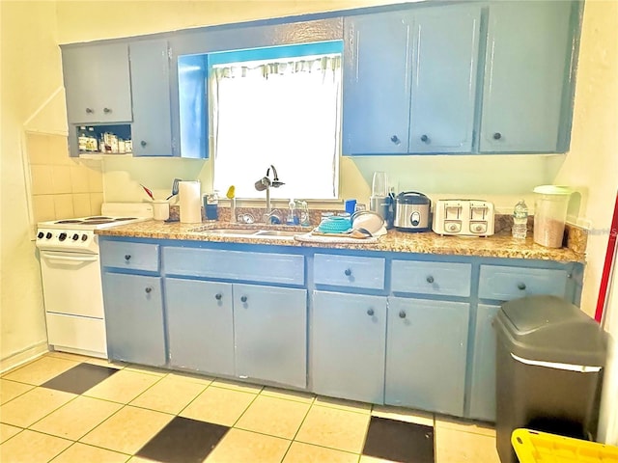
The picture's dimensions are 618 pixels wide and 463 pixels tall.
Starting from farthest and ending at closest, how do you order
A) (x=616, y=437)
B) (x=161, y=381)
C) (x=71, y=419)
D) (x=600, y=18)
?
(x=161, y=381) > (x=71, y=419) > (x=600, y=18) > (x=616, y=437)

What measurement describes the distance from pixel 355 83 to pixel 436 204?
32.9 inches

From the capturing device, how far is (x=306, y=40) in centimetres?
229

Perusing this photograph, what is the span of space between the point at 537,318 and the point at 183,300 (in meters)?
1.86

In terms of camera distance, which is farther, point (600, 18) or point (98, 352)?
point (98, 352)

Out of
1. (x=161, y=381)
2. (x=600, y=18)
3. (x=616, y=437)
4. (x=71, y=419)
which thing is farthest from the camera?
(x=161, y=381)

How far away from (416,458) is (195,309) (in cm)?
143

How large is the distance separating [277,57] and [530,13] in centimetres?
150

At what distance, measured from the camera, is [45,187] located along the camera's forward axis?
2736 mm

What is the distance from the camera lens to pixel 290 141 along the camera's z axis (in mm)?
2758

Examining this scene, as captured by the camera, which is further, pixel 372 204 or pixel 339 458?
pixel 372 204

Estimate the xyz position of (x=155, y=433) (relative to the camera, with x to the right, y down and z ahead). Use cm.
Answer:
(-76, 100, 191)

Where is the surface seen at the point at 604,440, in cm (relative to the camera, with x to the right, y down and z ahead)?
(115, 81, 150)

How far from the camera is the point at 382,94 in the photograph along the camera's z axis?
7.18 feet

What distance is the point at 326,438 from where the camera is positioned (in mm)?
1873

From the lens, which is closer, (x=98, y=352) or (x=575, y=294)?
(x=575, y=294)

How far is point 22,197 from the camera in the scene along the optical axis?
2.59m

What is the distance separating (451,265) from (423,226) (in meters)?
0.42

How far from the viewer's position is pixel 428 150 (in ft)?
7.12

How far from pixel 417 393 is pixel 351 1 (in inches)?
89.7

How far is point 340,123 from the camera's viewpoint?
2621 mm

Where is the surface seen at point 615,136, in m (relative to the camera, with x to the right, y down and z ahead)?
(1.20, -0.37, 1.51)

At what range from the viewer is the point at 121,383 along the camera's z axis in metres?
2.37
